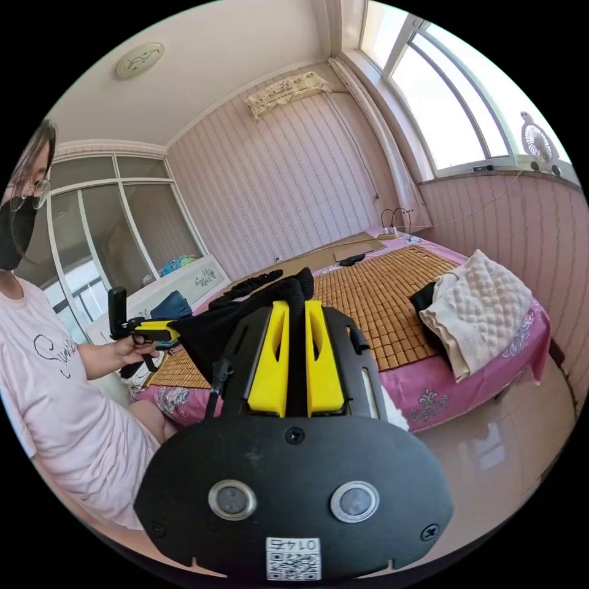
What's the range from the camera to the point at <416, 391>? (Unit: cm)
24.1 centimeters
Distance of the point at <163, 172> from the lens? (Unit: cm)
144.2 centimeters
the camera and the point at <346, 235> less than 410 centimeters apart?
Yes
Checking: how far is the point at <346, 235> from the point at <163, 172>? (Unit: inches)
97.0 inches
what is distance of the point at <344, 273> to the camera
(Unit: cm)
84.0 centimeters
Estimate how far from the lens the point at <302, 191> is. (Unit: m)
1.567 meters
